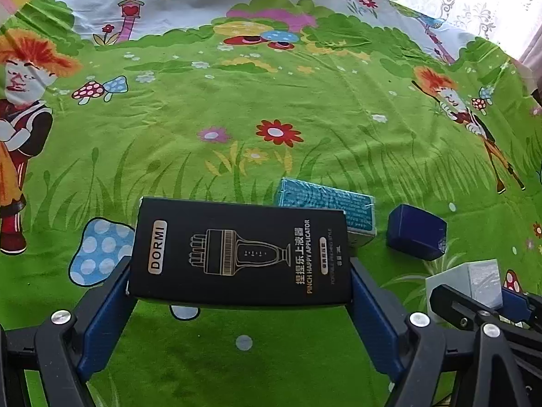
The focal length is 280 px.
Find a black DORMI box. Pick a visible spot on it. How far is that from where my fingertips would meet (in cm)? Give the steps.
Where the fingertips would meet: at (238, 255), depth ≈ 13.1 cm
Black DORMI box: at (214, 254), depth ≈ 9.7 cm
Forward = object depth − fingertip depth = 9.7 − 13.1 = -3.4 cm
Right of the fingertips ≈ -0.8 cm
Down from the fingertips ≈ -0.9 cm
Total distance = √(forward² + right² + down²) = √((-3.4)² + (-0.8)² + (-0.9)²) = 3.6 cm
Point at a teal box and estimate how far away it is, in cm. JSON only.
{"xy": [294, 194], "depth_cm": 17.9}
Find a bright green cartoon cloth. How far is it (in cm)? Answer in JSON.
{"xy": [219, 79], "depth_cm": 28.7}
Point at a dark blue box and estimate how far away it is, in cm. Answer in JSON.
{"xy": [416, 232], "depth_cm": 17.9}
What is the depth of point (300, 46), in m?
0.357
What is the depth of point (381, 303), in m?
0.079
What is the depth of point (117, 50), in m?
0.312
